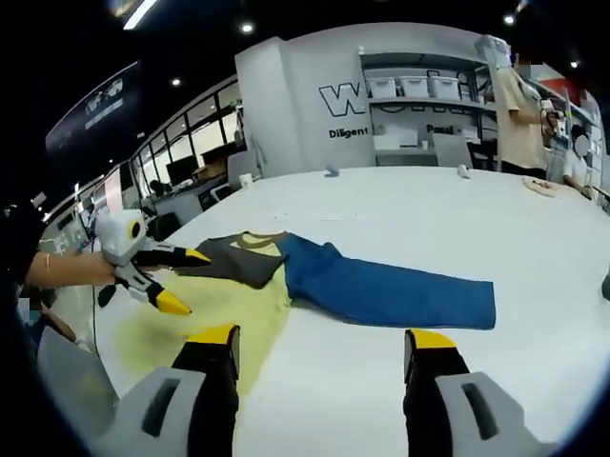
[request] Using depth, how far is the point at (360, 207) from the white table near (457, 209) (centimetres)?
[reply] 27.8
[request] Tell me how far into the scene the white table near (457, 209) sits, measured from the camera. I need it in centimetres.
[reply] 43.7
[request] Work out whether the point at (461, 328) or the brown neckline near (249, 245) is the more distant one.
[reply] brown neckline near (249, 245)
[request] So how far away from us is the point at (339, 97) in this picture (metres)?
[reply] 2.185
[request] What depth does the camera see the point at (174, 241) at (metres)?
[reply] 0.610
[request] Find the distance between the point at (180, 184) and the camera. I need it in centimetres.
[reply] 219.6
